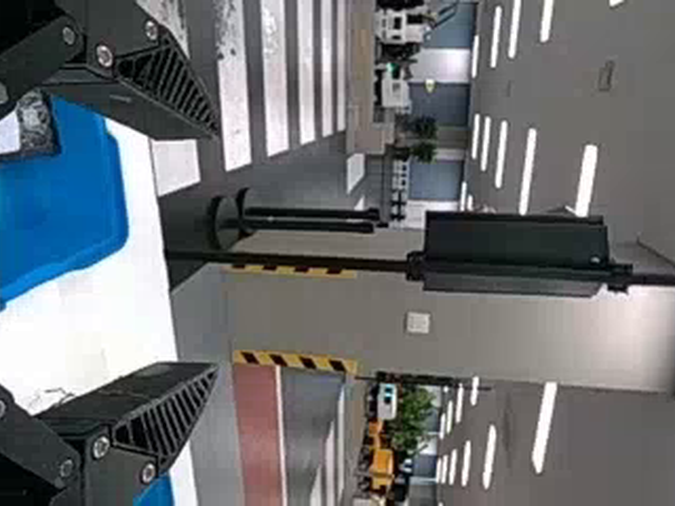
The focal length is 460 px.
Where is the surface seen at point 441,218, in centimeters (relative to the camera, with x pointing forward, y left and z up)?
(179.4, -41.9, 13.9)

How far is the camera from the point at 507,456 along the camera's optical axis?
245.66 inches

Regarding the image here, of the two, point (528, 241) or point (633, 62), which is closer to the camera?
point (528, 241)

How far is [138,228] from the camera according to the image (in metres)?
0.662

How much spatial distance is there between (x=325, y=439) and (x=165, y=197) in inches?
198.51

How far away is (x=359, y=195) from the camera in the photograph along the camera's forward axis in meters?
8.354

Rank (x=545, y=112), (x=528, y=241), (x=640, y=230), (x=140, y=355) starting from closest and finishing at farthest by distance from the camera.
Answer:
1. (x=140, y=355)
2. (x=528, y=241)
3. (x=640, y=230)
4. (x=545, y=112)

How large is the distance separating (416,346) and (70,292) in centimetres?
234.1

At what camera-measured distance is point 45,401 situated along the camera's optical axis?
0.519 metres

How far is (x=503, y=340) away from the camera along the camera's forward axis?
101.45 inches

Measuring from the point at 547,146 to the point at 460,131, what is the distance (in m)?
7.148

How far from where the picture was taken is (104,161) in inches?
19.12

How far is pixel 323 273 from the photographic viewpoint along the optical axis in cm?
265.3

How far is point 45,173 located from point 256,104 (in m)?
2.834

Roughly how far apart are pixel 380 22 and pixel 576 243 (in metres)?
8.134

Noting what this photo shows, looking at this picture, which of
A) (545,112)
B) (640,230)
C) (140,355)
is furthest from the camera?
(545,112)

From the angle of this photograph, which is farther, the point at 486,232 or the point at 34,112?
the point at 486,232

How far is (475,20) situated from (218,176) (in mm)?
11839

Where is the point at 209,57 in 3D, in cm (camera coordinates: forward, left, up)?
(243.9, 66.0, 102.2)

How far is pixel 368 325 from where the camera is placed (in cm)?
270.6

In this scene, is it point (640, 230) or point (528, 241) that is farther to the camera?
point (640, 230)

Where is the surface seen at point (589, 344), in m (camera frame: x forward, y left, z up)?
(2.476, -1.438, -0.525)

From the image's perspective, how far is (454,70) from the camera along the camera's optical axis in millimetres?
12239
